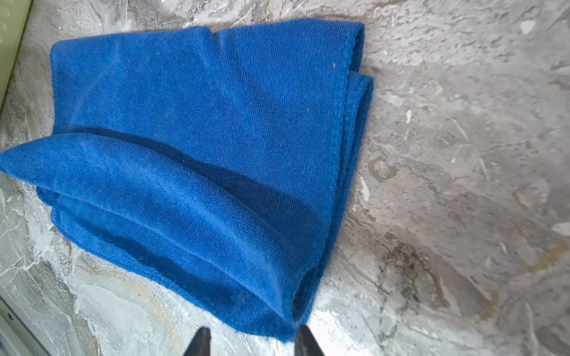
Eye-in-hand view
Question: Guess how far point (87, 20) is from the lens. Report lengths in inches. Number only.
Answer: 10.3

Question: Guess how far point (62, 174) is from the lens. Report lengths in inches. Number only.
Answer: 8.6

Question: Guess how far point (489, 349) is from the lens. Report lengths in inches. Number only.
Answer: 5.3

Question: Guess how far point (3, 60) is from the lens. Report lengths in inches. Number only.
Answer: 11.7

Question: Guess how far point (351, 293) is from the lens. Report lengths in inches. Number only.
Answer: 6.2

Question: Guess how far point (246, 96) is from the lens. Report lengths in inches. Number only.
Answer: 6.8

